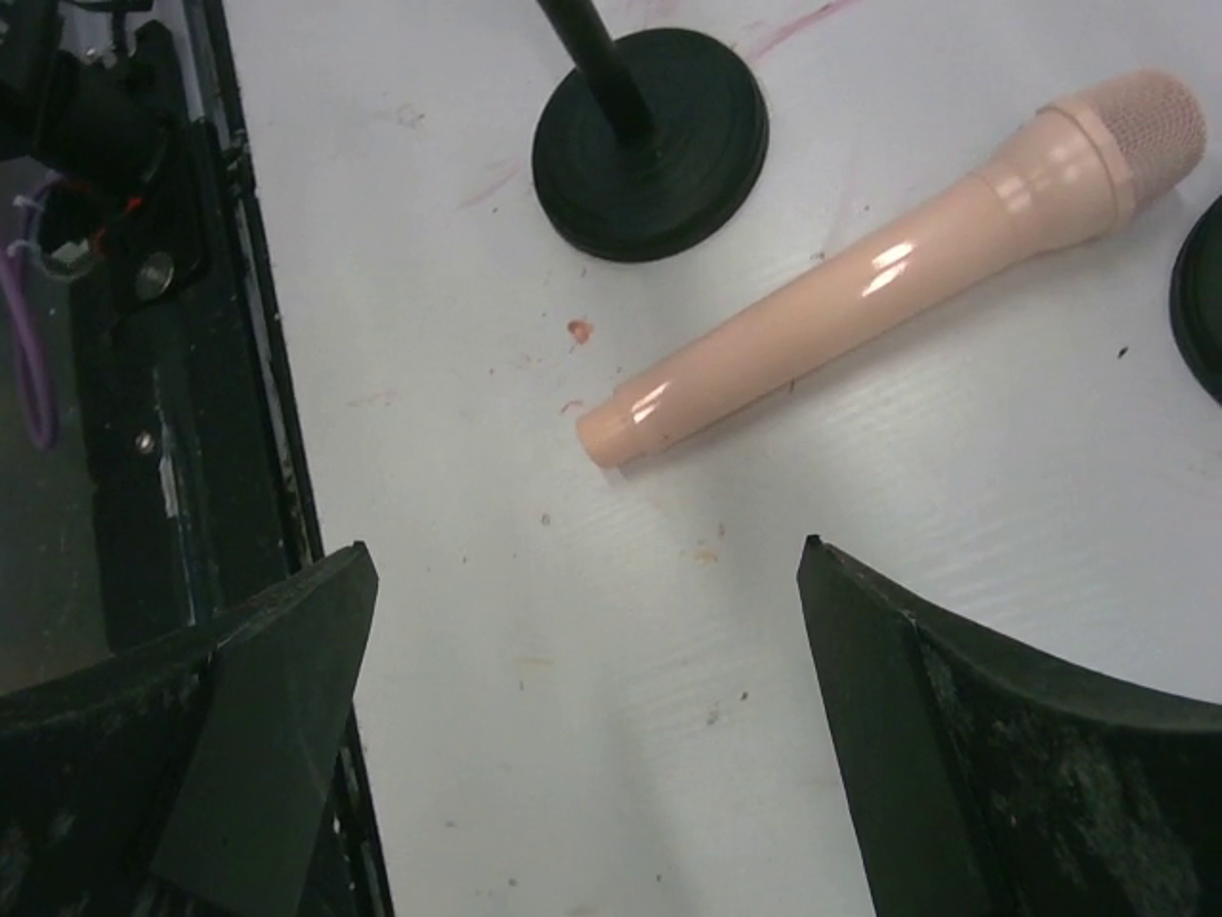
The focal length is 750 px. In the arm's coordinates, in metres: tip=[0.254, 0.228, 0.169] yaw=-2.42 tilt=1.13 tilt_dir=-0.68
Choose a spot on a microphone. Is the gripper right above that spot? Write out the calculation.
Microphone: at (1114, 144)
Spot straight below the gripper: (734, 599)
Error right in the picture ≈ 0.137 m
Error up in the picture ≈ 0.136 m
Picture right, in the arm's axes = (cos(yaw), sin(yaw)) = (cos(-2.42), sin(-2.42)) = (-0.751, -0.661)
Picture up, in the arm's axes = (-sin(yaw), cos(yaw)) = (0.661, -0.751)
Move = error right · picture right + error up · picture up = 0.137 · (-0.751, -0.661) + 0.136 · (0.661, -0.751) = (-0.013, -0.193) m
New position = tip + move = (0.254, 0.228) + (-0.013, -0.193) = (0.241, 0.035) m
Length of the move = √((-0.013)² + (-0.193)²) = 0.193 m
Lined up (within 0.02 m)? 0.193 ≥ 0.02, so no
